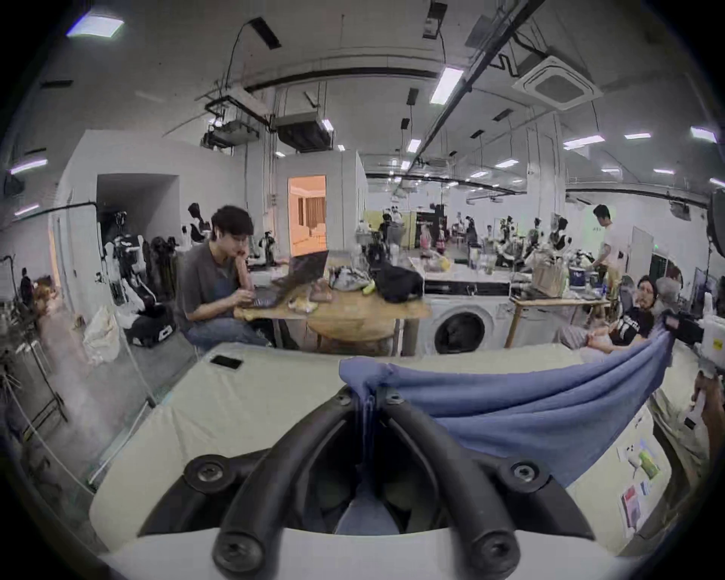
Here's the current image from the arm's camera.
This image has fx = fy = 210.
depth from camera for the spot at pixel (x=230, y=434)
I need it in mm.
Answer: 521 mm.
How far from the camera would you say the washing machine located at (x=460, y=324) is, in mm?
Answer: Roughly 1239 mm from the viewpoint.
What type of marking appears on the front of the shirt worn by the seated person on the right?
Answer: White lettering
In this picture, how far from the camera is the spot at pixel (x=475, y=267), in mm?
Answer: Maybe 1284 mm.
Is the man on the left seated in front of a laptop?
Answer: Yes, he is.
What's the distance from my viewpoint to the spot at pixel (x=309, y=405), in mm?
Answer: 707 mm.
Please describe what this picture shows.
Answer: A black gripper holds a blue cloth above a pale, covered surface in a large workshop-like room, where several people sit or stand among cluttered tables, equipment and a front-loading washing machine.
